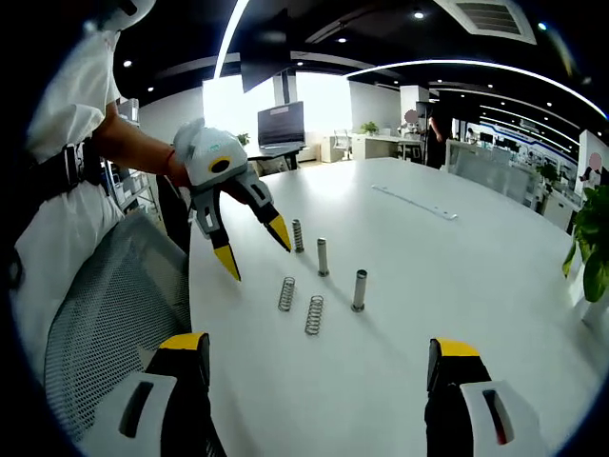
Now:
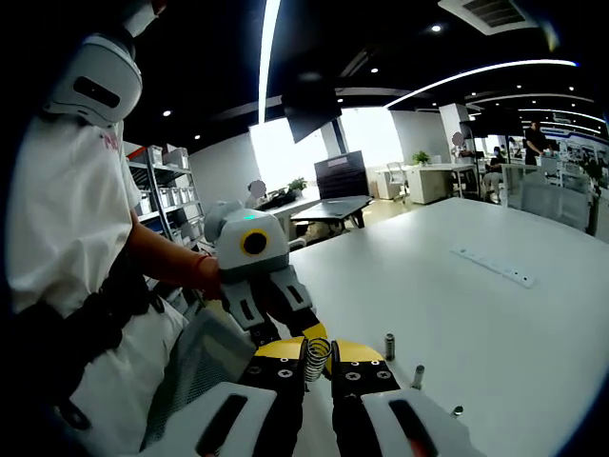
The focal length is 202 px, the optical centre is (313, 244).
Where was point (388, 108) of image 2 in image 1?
[347, 77]
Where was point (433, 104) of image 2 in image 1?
[395, 82]
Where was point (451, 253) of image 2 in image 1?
[373, 189]
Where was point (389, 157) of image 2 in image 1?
[339, 125]
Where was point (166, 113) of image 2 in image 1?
[126, 63]
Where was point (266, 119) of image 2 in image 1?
[222, 75]
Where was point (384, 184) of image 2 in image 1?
[328, 147]
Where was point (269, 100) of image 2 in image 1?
[229, 56]
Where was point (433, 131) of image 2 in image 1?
[388, 107]
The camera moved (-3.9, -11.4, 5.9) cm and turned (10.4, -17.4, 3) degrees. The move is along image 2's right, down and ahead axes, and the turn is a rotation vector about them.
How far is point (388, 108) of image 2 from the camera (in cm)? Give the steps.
Match in image 1: (347, 77)
Lens distortion: too large to triangulate
Estimated depth ≈ 426.8 cm
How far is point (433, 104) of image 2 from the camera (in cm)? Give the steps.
Match in image 1: (395, 82)
Lens distortion: too large to triangulate
Estimated depth ≈ 417.7 cm
